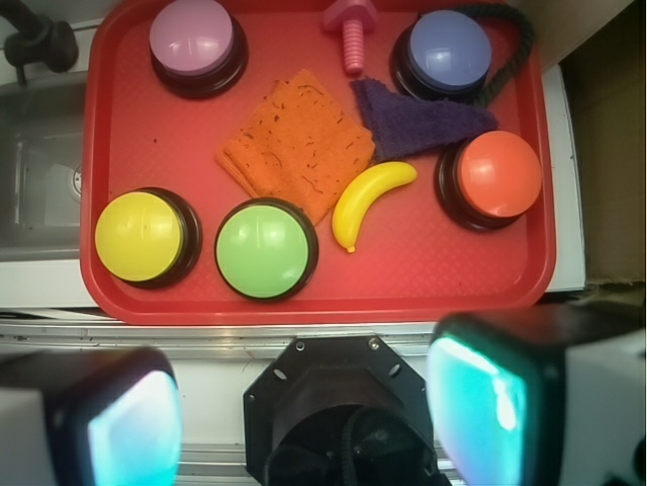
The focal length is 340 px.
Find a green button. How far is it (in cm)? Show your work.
Location: (265, 248)
Endpoints: (215, 249), (317, 249)
Size in pixels = 317 - 215 = 102 px
Physical size ≈ 8.0 cm
Depth = focal length × physical size / size in pixels = 340 × 8.0 / 102 = 26.7 cm
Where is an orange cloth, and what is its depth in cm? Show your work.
Location: (298, 147)
Endpoints: (254, 111), (343, 192)
Size in pixels = √((343 - 254)² + (192 - 111)²) = 120 px
Physical size ≈ 10.0 cm
Depth = focal length × physical size / size in pixels = 340 × 10.0 / 120 = 28.3 cm
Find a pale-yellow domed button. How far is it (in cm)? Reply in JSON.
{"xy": [140, 236], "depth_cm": 25.4}
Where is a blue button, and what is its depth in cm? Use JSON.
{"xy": [450, 53], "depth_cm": 26.9}
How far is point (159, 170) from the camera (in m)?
0.289
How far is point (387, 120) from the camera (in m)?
0.279
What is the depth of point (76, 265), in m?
0.284
